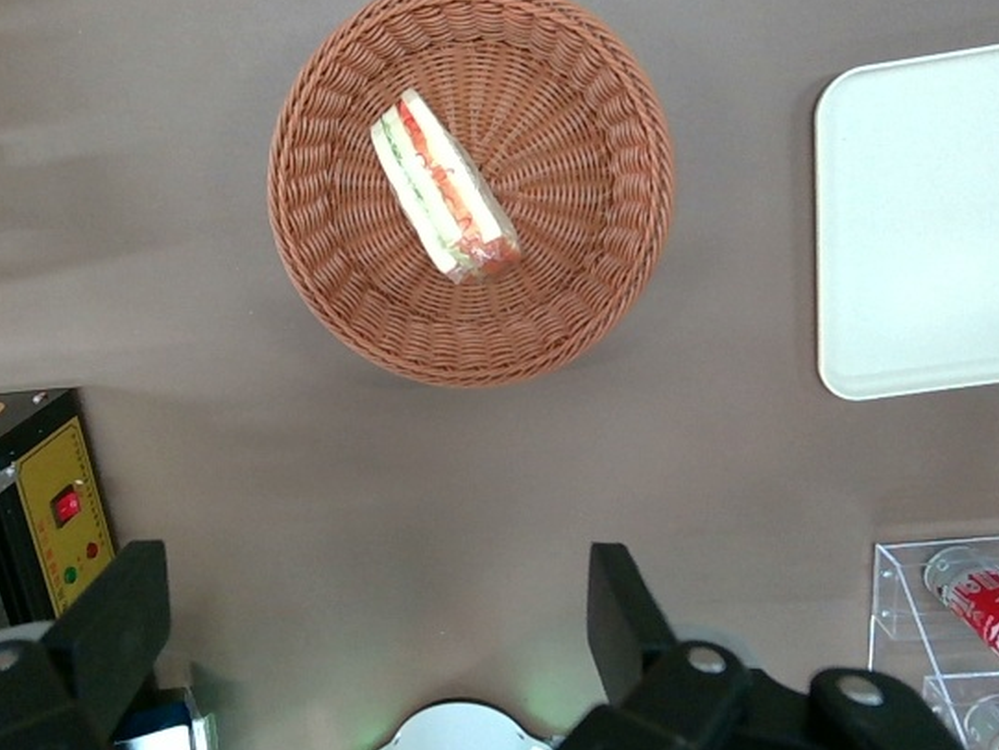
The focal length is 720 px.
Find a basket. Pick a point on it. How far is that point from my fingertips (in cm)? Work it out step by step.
Where the fingertips would meet: pixel (384, 553), depth: about 16.3 cm
Basket: pixel (545, 96), depth: about 53.2 cm
Forward = object depth - fingertip depth = 53.2 - 16.3 = 36.9 cm
Right of the fingertips: about 9.3 cm
Down from the fingertips: about -22.1 cm
Straight-line distance = sqrt(forward^2 + right^2 + down^2) = sqrt(36.9^2 + 9.3^2 + (-22.1)^2) = 44.0 cm
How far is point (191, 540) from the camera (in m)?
0.670
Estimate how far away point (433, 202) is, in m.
0.470
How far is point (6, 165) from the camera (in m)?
0.581
